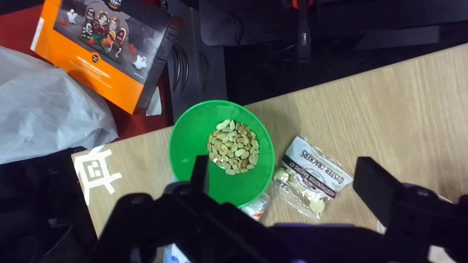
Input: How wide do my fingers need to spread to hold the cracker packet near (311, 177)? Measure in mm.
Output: The cracker packet near (311, 177): about 98 millimetres.
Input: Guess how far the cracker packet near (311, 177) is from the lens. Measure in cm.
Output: I'd say 41.0 centimetres.
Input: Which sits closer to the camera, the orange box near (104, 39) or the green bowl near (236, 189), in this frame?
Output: The green bowl is closer to the camera.
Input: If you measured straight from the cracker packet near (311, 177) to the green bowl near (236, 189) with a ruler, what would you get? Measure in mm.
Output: I'd say 117 millimetres.
